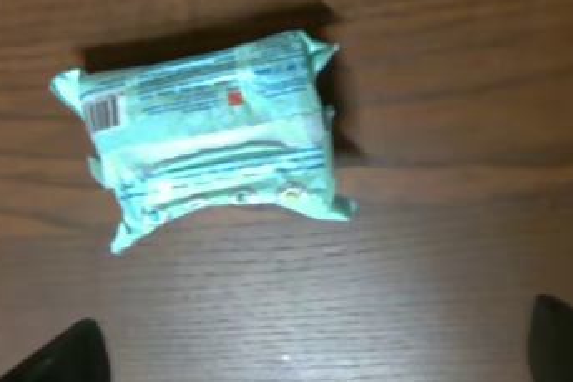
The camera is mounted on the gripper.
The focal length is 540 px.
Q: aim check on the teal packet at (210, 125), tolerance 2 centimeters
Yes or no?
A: no
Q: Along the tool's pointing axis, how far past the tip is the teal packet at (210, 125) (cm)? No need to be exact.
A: 12 centimeters
